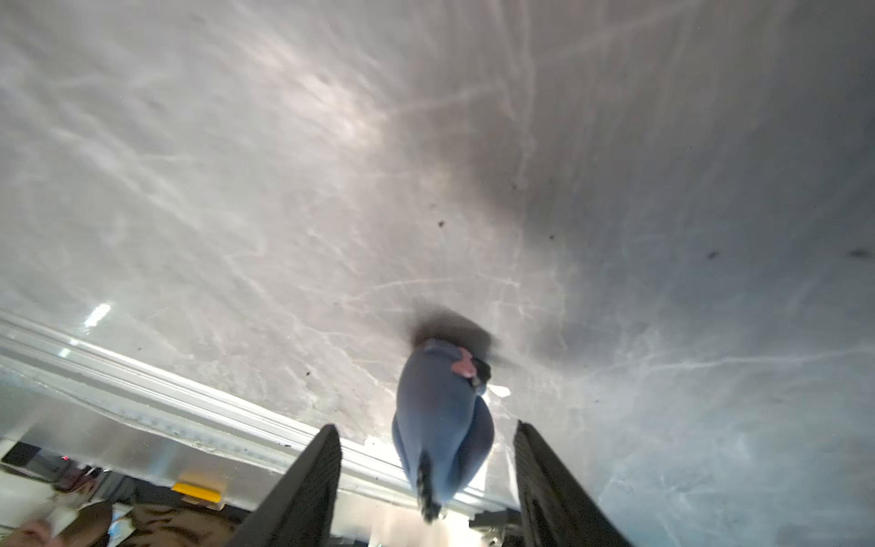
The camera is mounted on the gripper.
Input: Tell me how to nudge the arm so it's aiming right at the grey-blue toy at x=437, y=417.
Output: right by 2 mm, up by 13 mm
